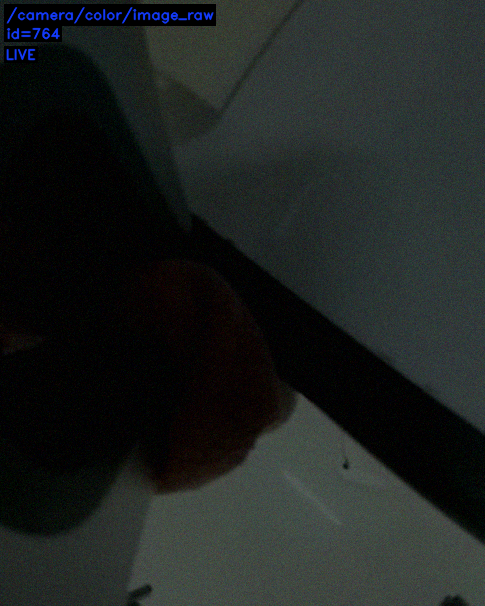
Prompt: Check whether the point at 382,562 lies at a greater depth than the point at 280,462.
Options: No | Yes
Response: No

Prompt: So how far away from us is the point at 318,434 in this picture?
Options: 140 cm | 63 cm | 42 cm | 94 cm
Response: 140 cm

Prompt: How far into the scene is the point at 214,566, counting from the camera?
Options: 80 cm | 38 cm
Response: 80 cm

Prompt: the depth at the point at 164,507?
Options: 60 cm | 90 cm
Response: 90 cm

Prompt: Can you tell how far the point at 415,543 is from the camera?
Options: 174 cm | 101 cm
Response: 101 cm

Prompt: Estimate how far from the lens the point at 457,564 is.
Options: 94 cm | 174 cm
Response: 94 cm

